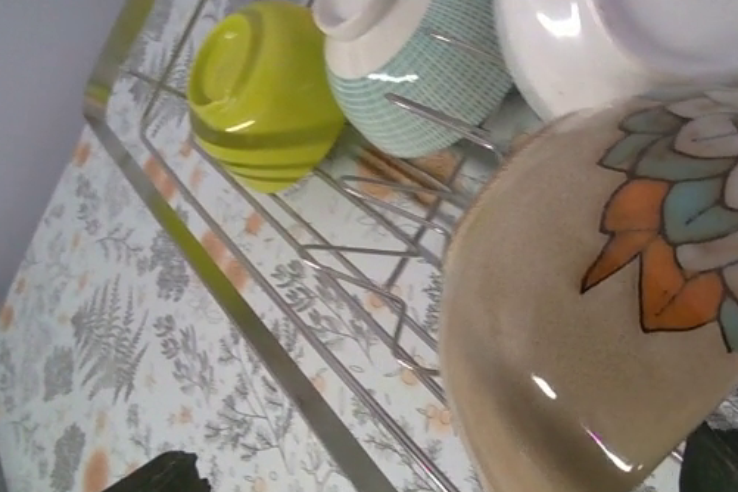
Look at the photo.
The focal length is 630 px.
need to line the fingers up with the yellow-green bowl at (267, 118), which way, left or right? left
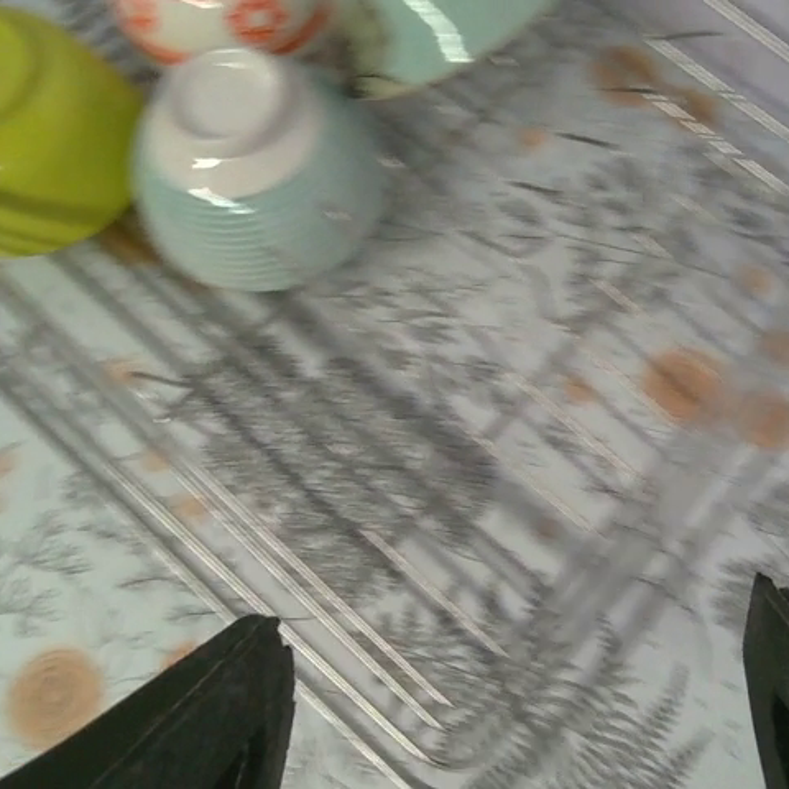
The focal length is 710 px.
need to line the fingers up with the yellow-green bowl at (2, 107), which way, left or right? left
